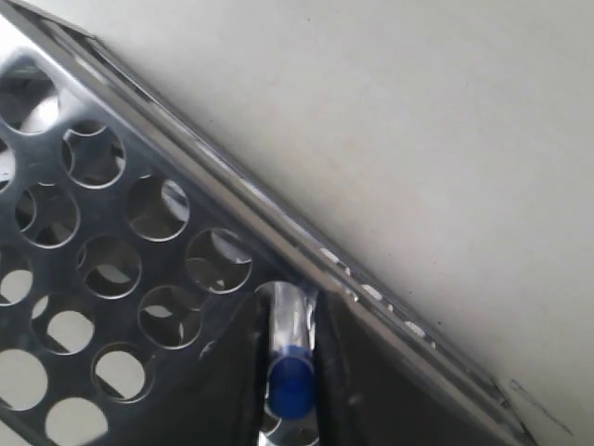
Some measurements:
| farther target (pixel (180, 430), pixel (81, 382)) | Pixel (81, 382). |
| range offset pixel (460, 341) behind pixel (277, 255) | 8.7 centimeters. |
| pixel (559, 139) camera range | 21.7 centimeters. |
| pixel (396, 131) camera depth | 22.2 centimeters. |
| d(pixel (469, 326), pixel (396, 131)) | 10.4 centimeters. |
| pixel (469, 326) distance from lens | 23.0 centimeters. |
